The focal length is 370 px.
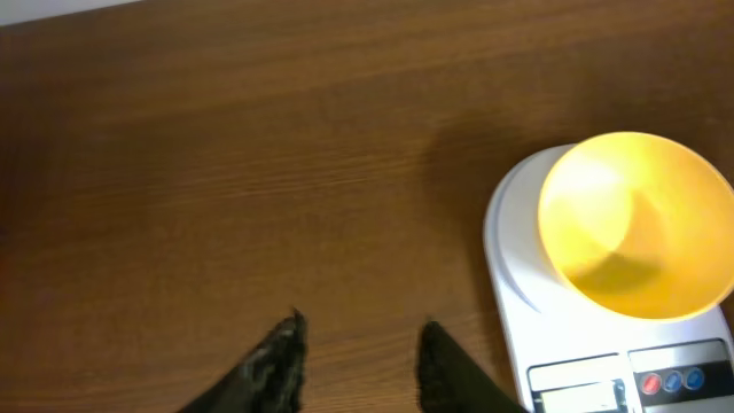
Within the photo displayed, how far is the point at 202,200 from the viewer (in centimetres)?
34.7

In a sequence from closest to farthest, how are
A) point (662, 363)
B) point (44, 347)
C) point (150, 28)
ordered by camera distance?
point (662, 363) → point (44, 347) → point (150, 28)

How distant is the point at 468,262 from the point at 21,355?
39.7 cm

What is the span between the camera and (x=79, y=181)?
0.36 m

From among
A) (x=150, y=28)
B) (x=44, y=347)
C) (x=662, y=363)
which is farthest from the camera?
(x=150, y=28)

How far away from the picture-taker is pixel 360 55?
0.37m

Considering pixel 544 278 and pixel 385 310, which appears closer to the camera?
pixel 544 278

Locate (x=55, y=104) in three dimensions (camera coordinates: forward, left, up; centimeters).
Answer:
(38.8, 32.9, 10.7)

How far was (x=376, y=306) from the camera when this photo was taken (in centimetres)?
31.0

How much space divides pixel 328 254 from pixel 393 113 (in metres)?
0.15

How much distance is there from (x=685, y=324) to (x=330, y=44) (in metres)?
0.38

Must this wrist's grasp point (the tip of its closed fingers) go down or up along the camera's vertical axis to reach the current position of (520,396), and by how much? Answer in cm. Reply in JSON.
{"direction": "down", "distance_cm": 10.5}

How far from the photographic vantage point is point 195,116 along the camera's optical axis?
371 millimetres

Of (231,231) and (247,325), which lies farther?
(231,231)

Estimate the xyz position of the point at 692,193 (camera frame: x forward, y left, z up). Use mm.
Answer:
(242, -213, 9)

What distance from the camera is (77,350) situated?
1.051 ft

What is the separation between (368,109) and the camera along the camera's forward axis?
358mm

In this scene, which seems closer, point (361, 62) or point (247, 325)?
point (247, 325)

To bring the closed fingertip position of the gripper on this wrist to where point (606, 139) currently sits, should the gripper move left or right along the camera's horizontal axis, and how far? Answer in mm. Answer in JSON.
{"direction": "right", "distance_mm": 158}

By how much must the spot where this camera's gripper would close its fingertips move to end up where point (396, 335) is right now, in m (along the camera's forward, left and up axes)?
(0.208, -0.024, -0.071)

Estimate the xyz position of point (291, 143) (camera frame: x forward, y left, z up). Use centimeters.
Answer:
(35.5, 7.2, 6.0)

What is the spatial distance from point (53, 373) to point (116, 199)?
0.519 ft

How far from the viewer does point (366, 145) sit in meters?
0.35

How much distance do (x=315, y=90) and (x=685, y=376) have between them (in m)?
0.38

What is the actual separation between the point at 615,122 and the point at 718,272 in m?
0.16

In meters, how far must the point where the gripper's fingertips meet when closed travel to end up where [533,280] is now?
0.21

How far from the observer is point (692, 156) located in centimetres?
23.4
